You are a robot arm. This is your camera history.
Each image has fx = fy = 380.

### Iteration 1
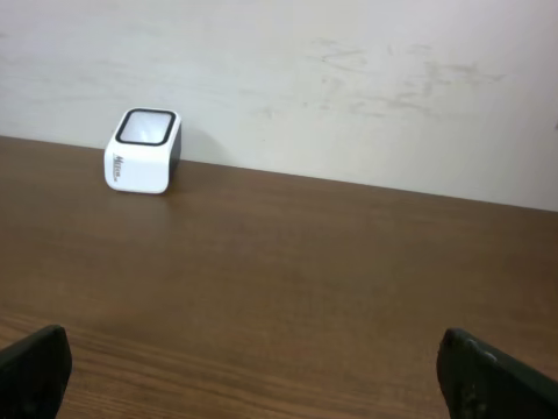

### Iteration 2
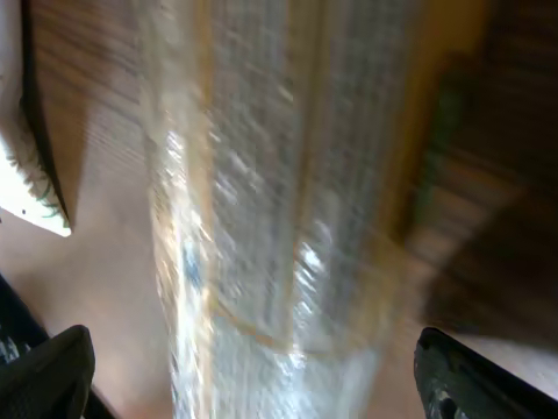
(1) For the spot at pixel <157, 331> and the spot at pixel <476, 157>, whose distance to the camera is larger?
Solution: The spot at pixel <157, 331>
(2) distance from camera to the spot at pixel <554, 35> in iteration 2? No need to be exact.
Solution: About 7 cm
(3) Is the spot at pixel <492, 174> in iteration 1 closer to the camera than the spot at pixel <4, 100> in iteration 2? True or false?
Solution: False
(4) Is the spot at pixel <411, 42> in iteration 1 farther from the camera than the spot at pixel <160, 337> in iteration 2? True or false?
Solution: True
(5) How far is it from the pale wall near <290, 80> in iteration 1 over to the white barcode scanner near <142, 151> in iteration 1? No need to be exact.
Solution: About 25 cm
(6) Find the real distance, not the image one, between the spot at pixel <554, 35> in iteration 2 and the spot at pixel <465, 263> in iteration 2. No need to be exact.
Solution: About 5 cm
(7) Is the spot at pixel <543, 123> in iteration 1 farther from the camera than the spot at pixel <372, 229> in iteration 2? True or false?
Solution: True
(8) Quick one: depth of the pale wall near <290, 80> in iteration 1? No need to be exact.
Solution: About 58 cm
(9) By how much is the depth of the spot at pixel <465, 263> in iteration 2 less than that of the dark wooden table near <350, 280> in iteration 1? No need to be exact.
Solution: 31 cm
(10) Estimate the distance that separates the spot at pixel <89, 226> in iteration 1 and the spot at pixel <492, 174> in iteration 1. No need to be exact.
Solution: About 61 cm
